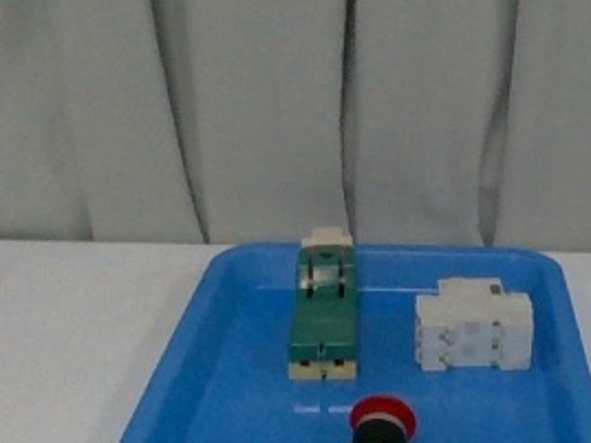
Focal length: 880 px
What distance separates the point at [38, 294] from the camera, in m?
That's 0.72 m.
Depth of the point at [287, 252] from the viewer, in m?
0.69 m or so.
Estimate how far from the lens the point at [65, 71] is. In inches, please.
That's 27 in.
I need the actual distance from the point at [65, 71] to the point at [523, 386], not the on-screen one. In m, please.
approx 0.40 m
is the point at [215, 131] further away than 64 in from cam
no
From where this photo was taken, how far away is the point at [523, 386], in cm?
I'd estimate 56 cm.
